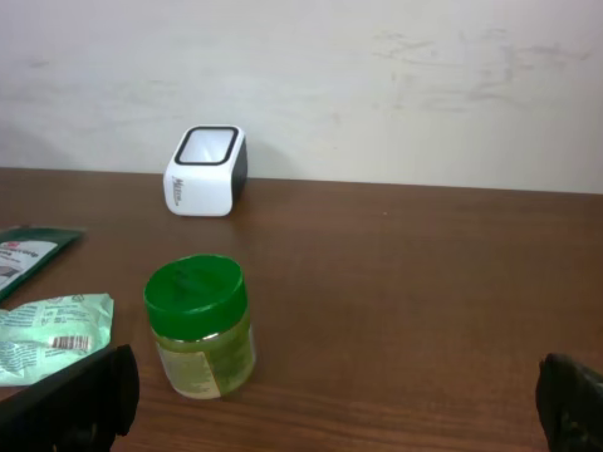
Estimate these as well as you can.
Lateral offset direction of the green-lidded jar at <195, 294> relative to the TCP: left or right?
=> left
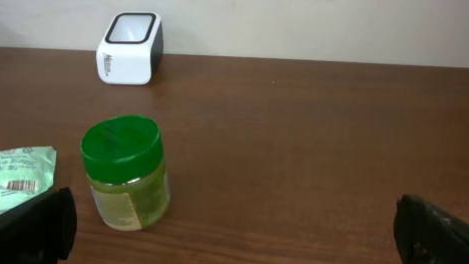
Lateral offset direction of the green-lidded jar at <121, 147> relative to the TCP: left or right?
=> left
